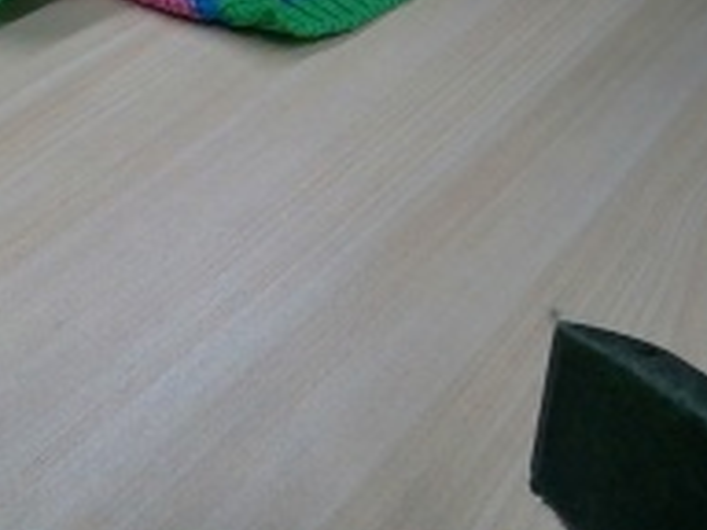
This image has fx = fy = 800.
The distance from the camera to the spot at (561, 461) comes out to 0.098 m.
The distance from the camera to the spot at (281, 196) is 0.186 m.
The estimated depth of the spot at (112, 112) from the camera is 0.192 m.
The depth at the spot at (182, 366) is 0.153 m.
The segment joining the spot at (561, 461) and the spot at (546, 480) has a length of 0.004 m.
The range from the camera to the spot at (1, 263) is 0.158 m.
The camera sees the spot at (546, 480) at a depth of 0.100 m.
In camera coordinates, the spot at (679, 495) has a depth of 0.081 m.
